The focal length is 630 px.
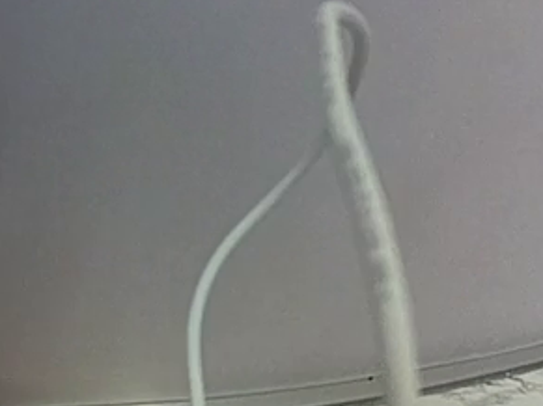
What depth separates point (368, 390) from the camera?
1.923 feet

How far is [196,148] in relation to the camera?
0.329 m

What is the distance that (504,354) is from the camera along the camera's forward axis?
65.1 centimetres

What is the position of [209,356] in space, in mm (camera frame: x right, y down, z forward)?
(-47, 122, 489)

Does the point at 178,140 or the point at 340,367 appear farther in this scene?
the point at 340,367

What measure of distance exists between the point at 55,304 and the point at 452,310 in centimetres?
33.6

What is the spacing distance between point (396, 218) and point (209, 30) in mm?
199

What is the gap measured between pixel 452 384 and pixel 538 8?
41.3cm

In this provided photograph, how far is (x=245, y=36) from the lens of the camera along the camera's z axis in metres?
0.286

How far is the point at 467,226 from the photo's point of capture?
45.0 cm

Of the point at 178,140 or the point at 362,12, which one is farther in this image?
the point at 178,140

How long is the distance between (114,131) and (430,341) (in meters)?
0.390

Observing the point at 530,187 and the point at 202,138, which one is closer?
the point at 202,138

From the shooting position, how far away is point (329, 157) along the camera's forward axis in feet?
1.177

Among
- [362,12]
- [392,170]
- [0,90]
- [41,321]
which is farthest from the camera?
[41,321]

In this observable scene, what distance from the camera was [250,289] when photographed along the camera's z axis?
435 millimetres

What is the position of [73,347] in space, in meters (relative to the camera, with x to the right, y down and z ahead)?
(-0.143, 0.108, 0.439)

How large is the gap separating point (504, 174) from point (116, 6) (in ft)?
0.944

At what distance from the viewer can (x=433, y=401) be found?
1.940 ft

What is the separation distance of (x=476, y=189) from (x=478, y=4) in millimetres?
150

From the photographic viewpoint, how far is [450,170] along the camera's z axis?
39.8cm

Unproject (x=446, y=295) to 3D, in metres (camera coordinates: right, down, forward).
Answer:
(0.148, 0.079, 0.518)

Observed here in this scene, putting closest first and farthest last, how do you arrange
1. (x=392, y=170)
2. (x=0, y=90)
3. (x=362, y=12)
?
(x=0, y=90) → (x=362, y=12) → (x=392, y=170)
